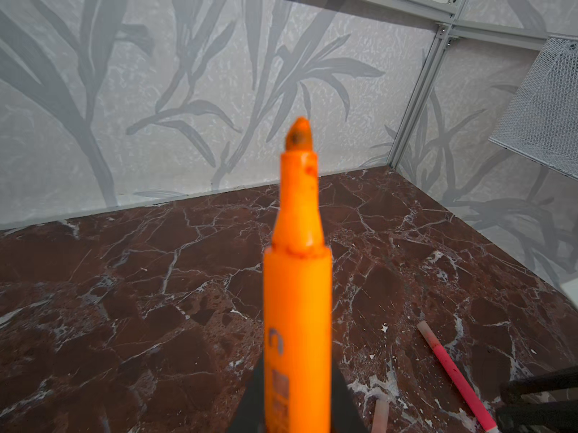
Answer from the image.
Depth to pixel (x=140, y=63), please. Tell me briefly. It's about 40.7 cm away.
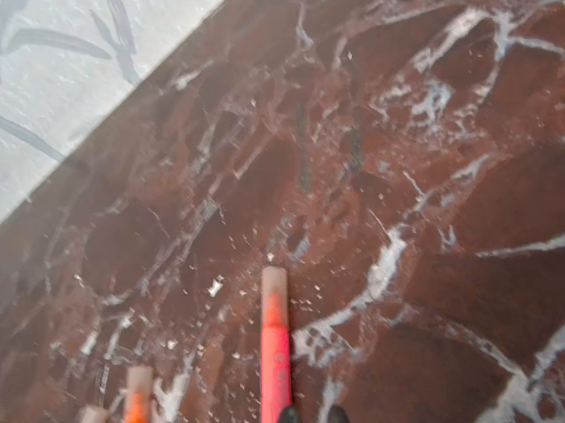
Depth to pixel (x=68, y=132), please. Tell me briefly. It's about 66.8 cm away.
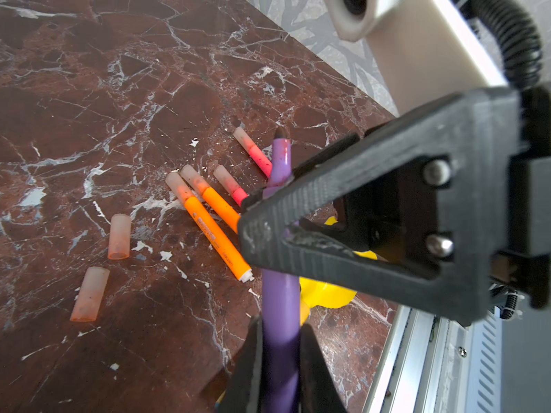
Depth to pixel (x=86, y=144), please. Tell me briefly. It's about 25.7 cm away.
